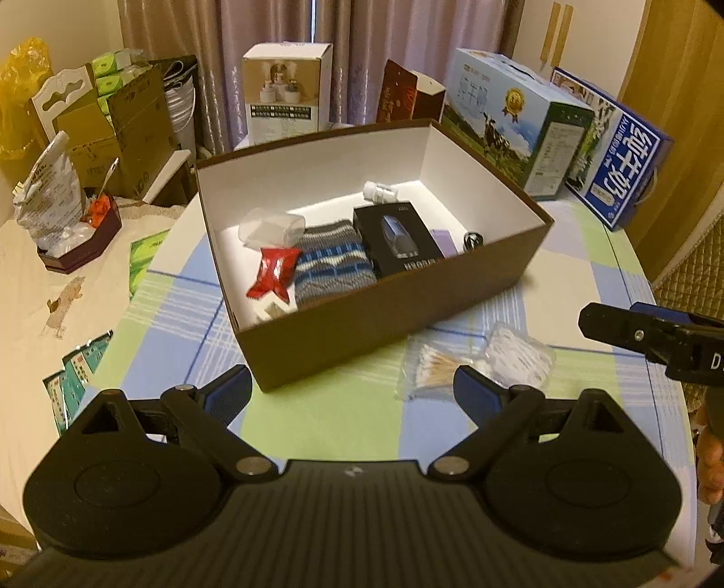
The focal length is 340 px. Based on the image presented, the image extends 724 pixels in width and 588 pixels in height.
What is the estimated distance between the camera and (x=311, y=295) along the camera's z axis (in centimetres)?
36.1

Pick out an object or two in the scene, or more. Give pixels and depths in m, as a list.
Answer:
- knitted cloth (330, 267): 0.379 m
- red packet (273, 272): 0.373 m
- brown box (362, 326): 0.293 m
- checked tablecloth (574, 276): 0.440 m
- black carton (398, 240): 0.388 m

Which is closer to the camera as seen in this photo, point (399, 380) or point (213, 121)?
point (399, 380)

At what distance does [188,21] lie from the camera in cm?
103.5

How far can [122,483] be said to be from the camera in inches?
1.78

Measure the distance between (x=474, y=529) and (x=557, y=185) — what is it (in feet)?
2.112

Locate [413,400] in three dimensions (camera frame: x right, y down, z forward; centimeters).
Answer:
(5.9, 11.3, 32.0)

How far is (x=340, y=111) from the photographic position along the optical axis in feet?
4.616

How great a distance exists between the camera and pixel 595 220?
538mm

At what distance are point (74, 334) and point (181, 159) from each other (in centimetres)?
84.9

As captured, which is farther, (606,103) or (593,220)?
(593,220)

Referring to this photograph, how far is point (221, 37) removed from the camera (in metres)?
1.116

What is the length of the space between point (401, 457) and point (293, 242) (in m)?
0.273

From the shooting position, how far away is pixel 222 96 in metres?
1.315

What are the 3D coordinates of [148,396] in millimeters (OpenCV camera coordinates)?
(-214, 114, 293)

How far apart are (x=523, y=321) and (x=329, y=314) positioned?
0.268 meters

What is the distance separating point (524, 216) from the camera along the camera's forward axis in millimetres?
365
